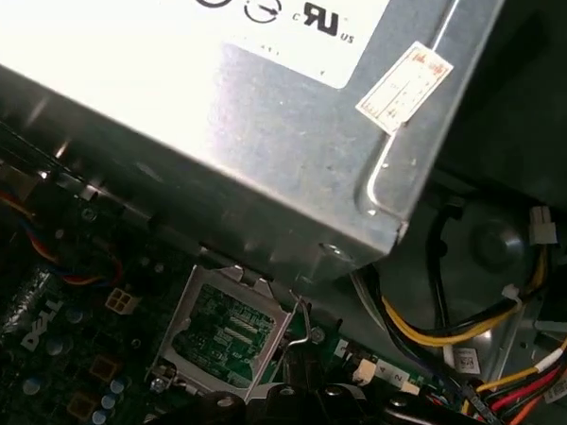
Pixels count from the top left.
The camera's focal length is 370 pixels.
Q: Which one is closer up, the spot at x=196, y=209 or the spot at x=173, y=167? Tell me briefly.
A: Going with the spot at x=173, y=167.
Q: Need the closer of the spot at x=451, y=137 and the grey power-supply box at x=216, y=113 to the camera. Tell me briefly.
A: Closer: the grey power-supply box at x=216, y=113
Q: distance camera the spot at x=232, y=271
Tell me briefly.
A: Looks like 184mm.
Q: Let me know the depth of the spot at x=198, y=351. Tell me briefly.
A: Approximately 179mm.
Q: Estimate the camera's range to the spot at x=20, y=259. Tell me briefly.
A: Approximately 187mm.
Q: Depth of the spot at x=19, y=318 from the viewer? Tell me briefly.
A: I'd say 180mm.
